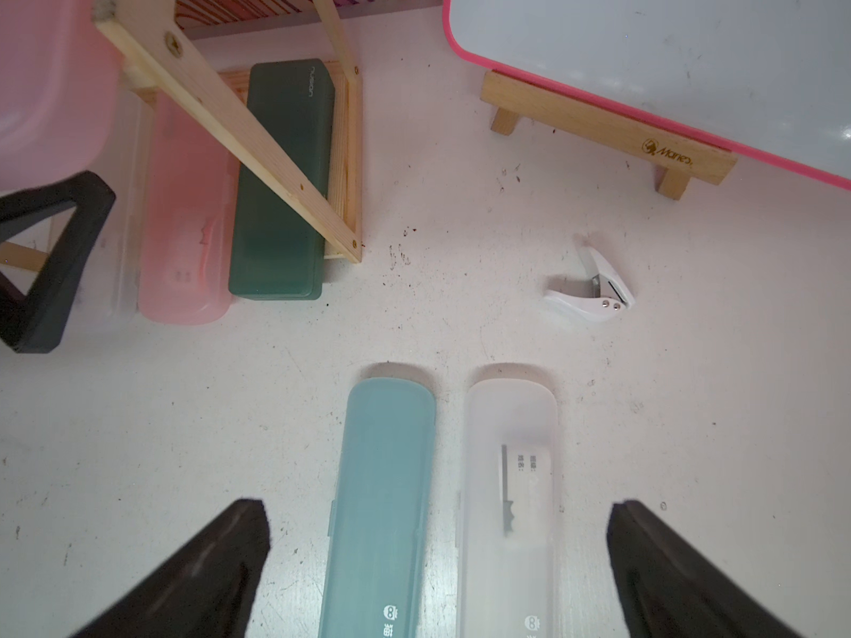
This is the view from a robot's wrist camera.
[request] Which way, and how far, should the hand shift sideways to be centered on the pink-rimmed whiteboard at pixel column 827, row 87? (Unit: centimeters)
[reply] 23.9 cm to the right
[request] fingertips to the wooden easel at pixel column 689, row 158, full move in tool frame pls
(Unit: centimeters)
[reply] 17.8 cm to the right, 6.9 cm up, 22.2 cm forward
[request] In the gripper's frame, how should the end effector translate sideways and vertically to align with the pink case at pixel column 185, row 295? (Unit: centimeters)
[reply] 22.2 cm to the left, 3.2 cm down
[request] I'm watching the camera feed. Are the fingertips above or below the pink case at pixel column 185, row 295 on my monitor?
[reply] below
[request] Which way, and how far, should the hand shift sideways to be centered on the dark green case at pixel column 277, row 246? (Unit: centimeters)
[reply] 13.8 cm to the left
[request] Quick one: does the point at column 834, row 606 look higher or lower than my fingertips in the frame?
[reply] lower
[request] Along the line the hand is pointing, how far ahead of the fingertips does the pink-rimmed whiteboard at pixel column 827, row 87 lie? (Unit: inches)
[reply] 7.9 in
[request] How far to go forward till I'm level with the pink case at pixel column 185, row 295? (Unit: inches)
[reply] 8.5 in
